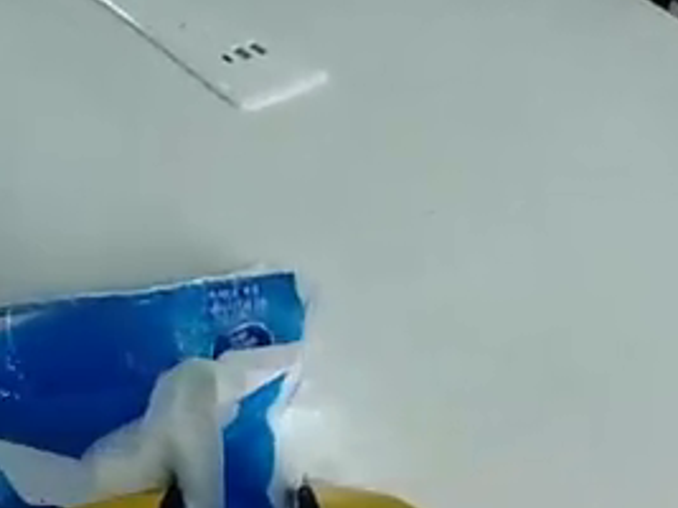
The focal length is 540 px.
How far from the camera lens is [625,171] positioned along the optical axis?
0.28 metres

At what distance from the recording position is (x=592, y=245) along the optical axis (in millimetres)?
234

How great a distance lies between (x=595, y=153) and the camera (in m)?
0.28

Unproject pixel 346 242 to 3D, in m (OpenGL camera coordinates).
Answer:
(0.003, 0.004, -0.207)

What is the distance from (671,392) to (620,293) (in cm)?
5.0

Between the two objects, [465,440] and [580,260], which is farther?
[580,260]

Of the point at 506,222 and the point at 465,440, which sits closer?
the point at 465,440

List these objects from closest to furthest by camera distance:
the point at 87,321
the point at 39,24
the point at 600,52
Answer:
the point at 87,321
the point at 39,24
the point at 600,52

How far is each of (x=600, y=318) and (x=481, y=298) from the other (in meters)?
0.06

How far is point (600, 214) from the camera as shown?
25.0 centimetres

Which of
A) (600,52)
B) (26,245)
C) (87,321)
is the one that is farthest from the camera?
(600,52)

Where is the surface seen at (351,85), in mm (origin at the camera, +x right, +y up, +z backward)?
(9, 90, -279)

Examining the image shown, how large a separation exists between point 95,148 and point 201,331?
0.381ft

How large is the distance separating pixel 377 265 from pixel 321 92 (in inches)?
4.44

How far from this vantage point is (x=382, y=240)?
0.21m

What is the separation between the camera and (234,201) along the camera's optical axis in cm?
21.0

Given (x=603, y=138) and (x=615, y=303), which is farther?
(x=603, y=138)

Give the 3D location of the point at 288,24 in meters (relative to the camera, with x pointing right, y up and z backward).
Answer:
(-0.027, 0.145, -0.317)

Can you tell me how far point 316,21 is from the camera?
12.80 inches

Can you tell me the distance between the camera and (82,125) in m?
0.23

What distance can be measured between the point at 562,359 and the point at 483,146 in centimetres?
12.1

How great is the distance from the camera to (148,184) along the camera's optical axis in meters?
0.21

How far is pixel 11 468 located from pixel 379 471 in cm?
10.3
